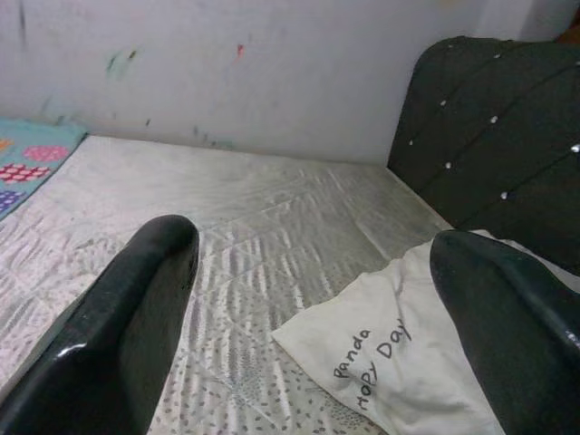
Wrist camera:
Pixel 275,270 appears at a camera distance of 81.5 cm.
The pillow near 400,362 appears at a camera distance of 48.0 cm.
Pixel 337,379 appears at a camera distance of 53.1 cm.
